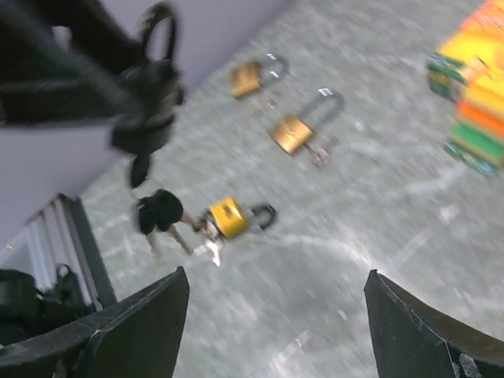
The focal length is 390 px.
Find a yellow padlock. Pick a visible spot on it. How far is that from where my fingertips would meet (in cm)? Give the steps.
Where the fingertips would meet: at (275, 281), depth ≈ 14.9 cm
Yellow padlock: at (292, 133), depth ≈ 55.2 cm
Forward = object depth − fingertip depth = 55.2 − 14.9 = 40.3 cm
Right of the fingertips ≈ 1.0 cm
Down from the fingertips ≈ -16.2 cm
Straight-line distance = √(forward² + right² + down²) = √(40.3² + 1.0² + (-16.2)²) = 43.4 cm
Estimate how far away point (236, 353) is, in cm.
46.1
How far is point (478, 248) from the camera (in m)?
0.399
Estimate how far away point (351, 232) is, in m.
0.466
